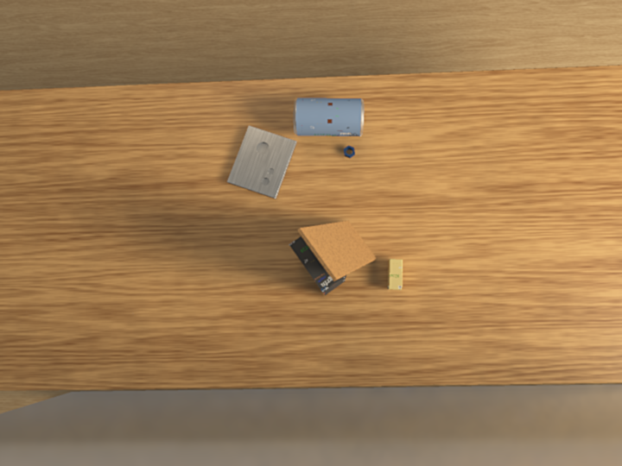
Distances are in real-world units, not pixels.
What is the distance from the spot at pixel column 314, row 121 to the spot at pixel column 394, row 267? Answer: Approximately 11 inches.
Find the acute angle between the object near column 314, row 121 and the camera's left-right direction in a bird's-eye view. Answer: Approximately 2°.
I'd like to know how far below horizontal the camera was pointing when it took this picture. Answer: Approximately 81°.
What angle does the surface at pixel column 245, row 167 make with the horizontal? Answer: Approximately 0°.
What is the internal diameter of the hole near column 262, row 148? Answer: Approximately 1 inch.
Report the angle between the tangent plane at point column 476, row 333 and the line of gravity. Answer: Approximately 90°.
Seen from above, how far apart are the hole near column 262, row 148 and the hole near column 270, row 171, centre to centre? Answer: Approximately 2 inches.
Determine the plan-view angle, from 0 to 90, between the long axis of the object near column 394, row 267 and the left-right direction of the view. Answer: Approximately 87°.
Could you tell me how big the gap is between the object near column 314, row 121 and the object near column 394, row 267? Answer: Approximately 9 inches.
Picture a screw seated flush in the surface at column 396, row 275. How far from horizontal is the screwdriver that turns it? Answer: Approximately 90°.
